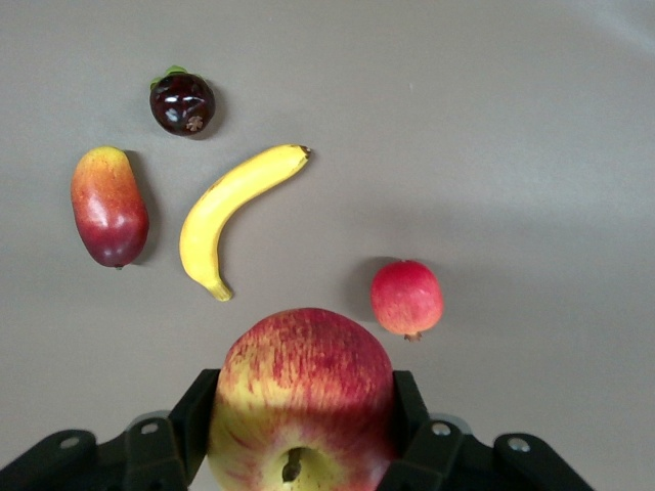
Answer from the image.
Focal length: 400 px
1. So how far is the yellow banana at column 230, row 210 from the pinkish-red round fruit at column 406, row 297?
Straight line: 19.8 centimetres.
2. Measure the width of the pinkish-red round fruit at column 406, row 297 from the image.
7.1 centimetres, roughly.
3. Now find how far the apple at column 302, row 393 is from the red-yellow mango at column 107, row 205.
~34.1 centimetres
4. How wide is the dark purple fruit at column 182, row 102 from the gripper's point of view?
It measures about 5.9 centimetres.
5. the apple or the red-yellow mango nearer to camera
The apple.
